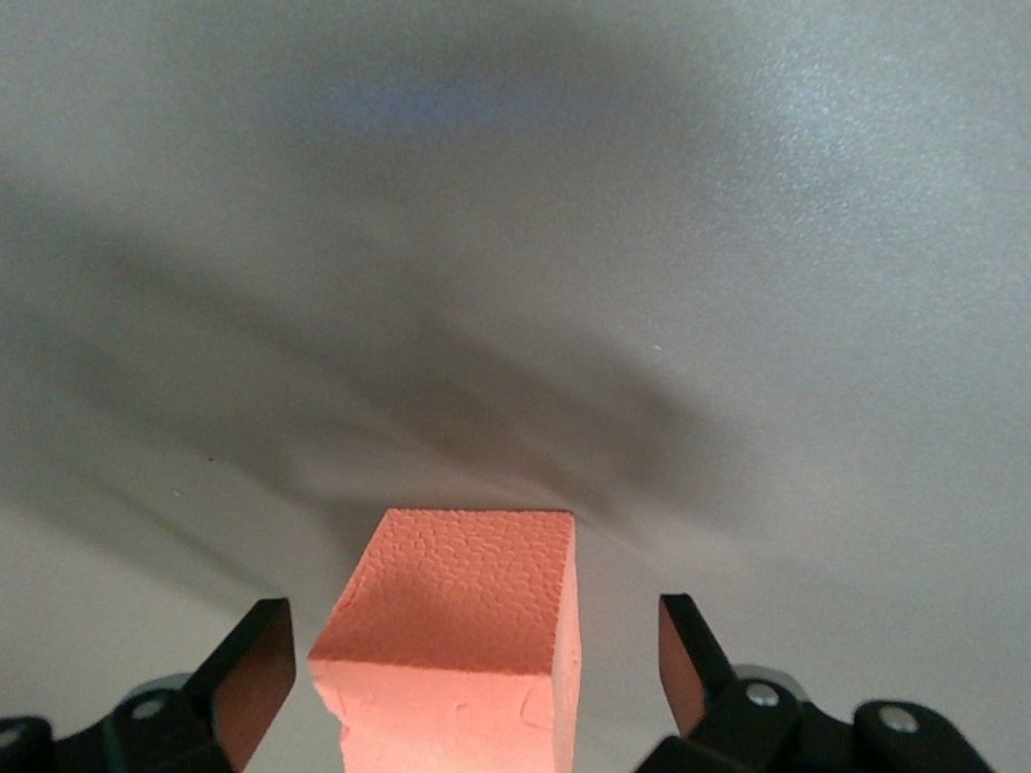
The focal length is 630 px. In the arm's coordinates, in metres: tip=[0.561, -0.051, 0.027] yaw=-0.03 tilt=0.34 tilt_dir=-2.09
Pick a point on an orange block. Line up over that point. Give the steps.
Orange block: pixel (445, 656)
Spot straight below the gripper: (478, 615)
Gap right in the image ~ -0.002 m
Gap up in the image ~ 0.012 m (measured parallel to the ground, though from here the point appears below the landing spot)
Image right, in the arm's axes = (cos(yaw), sin(yaw)) = (cos(-0.03), sin(-0.03)) = (1.000, -0.030)
Image up, in the arm's axes = (-sin(yaw), cos(yaw)) = (0.030, 1.000)
Move = gap right * image right + gap up * image up = -0.002 * (1.000, -0.030) + 0.012 * (0.030, 1.000) = (-0.002, 0.012) m
Target = tip + move = (0.561, -0.051) + (-0.002, 0.012) = (0.559, -0.039) m
Distance to move = sqrt((-0.002)**2 + 0.012**2) = 0.012 m
Lined up already (within 0.02 m)? 0.012 < 0.02, so yes
